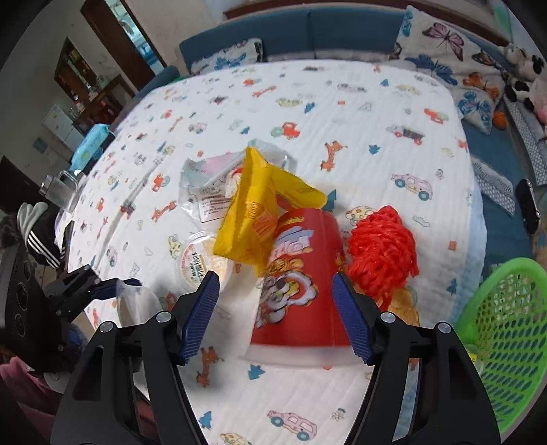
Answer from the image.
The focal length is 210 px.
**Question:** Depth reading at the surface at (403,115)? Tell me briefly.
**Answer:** Roughly 24.5 cm from the viewpoint.

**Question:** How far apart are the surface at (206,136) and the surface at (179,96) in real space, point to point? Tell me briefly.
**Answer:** About 28.7 cm apart.

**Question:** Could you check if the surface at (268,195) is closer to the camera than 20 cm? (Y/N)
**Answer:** Y

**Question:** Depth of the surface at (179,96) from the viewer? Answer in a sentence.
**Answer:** I'd estimate 47.7 cm.

